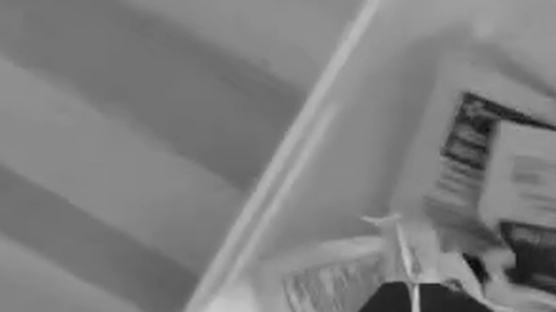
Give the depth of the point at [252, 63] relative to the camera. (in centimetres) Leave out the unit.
17.9
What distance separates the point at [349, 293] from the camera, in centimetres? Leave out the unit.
16.0
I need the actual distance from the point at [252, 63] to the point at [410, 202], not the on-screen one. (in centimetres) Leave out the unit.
6.0
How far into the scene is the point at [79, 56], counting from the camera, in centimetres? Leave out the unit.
18.1
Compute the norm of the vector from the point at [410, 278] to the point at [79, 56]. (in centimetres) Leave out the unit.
11.0
